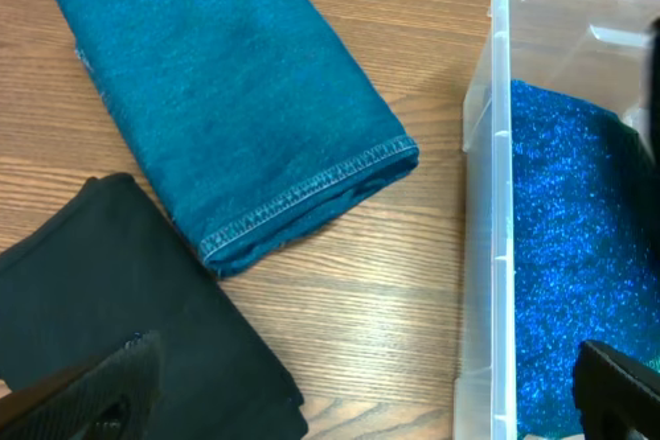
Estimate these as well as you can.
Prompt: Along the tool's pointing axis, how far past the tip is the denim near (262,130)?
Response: 9.9 inches

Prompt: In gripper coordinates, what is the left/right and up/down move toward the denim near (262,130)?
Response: left: 3.1 inches, down: 0.9 inches

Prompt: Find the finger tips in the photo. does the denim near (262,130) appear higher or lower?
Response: higher

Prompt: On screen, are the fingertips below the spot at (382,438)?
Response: no

